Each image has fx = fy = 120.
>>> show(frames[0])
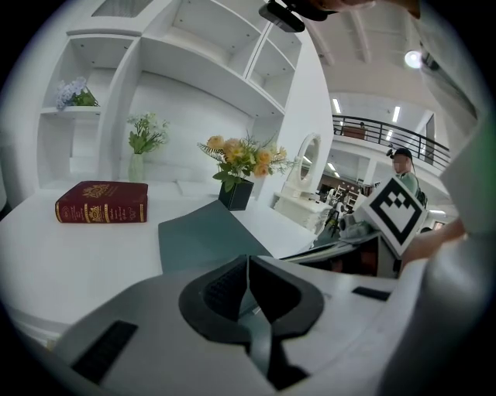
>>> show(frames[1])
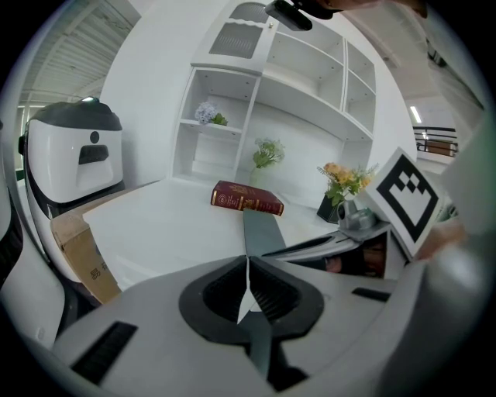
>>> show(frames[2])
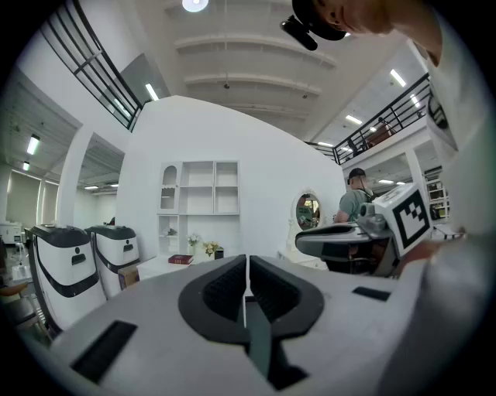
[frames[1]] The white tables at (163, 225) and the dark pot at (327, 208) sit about 0.590 m from each other.
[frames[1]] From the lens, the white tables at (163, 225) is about 0.199 m away.
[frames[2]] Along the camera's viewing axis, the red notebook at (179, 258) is 1.028 m out.
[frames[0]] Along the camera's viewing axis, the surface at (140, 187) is 0.268 m out.
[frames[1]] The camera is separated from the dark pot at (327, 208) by 0.465 m.
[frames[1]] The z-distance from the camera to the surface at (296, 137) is 0.656 m.
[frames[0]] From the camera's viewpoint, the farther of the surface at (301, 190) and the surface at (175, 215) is the surface at (301, 190).
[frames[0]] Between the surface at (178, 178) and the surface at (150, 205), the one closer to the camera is the surface at (150, 205).
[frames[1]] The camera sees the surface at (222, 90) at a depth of 0.481 m.
